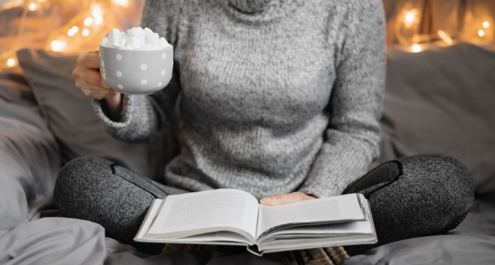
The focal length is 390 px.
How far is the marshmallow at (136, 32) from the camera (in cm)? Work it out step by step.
Opposite edges: (127, 32), (144, 31)
True span ~ 2.6 cm
Span in the image = sqrt((144 - 127)**2 + (32 - 31)**2) = 17 px
Depth = focal length * true span / span in the image = 390 * 2.6 / 17 = 59.6 cm
